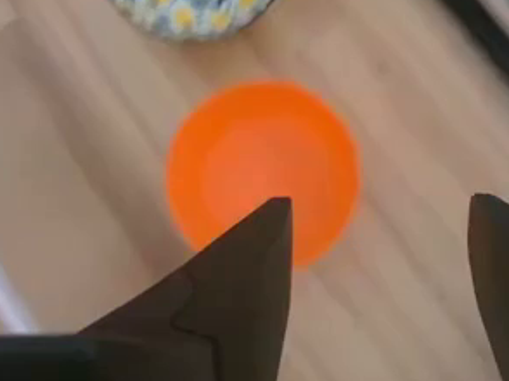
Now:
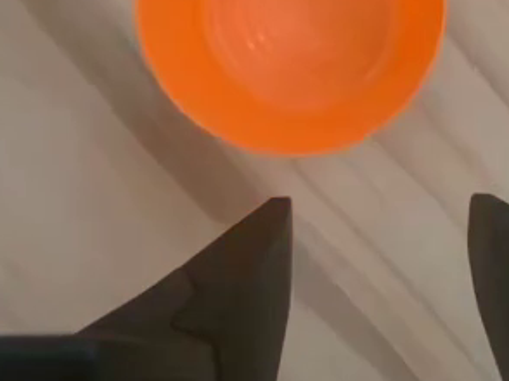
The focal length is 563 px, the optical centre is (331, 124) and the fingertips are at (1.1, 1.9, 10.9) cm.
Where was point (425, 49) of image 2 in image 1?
[347, 200]
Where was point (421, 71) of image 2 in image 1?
[346, 214]
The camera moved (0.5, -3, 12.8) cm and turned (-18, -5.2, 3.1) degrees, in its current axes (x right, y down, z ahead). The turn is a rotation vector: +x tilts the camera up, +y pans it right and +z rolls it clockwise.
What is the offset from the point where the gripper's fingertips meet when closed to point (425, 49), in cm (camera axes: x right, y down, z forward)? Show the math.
Same point in image 1: (347, 200)
Lens distortion: small, but there's too little parallax to triangulate reliably
Depth ~ 22.0 cm
Right of the camera = (x - centre x) * depth / focal length = (425 - 331) * 22.0 / 563 = 3.7 cm
Down from the camera = (y - centre y) * depth / focal length = (49 - 124) * 22.0 / 563 = -2.9 cm
From the fingertips = (right, down, depth) - fingertips = (3.7, -2.9, 22.0) - (1.1, 1.9, 10.9) = (2.6, -4.8, 11.1) cm
Between the fingers? no
